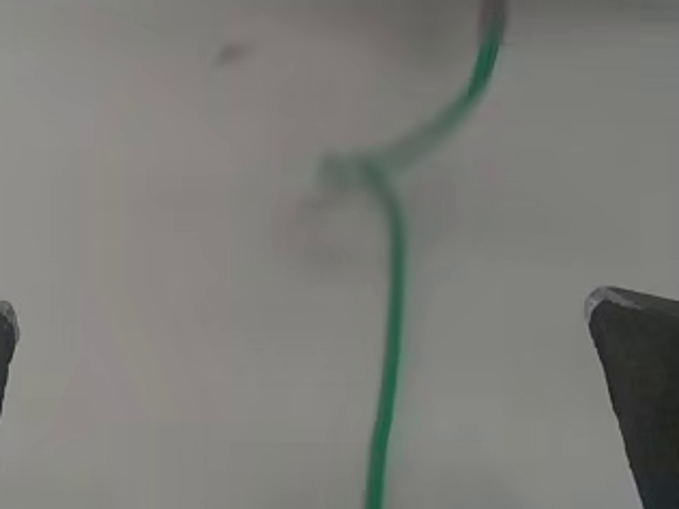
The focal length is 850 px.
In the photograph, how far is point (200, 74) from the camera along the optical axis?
234mm

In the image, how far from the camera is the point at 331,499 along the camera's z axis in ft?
0.556

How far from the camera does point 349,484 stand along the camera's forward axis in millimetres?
172

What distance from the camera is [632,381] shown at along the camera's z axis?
9.8cm

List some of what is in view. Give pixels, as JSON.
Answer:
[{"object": "lace", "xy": [377, 441]}]

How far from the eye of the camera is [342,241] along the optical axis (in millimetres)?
203
